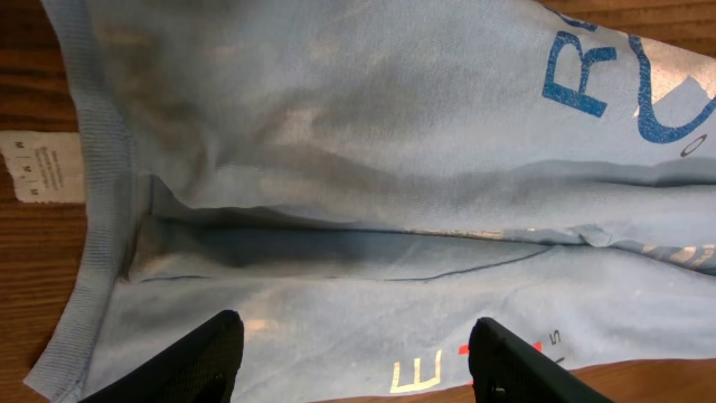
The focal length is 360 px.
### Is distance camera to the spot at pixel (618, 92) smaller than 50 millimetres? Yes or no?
No

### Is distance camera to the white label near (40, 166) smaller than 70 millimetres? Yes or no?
No

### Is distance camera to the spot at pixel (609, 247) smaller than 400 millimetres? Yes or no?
Yes

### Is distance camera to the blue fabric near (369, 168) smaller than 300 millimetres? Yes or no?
Yes

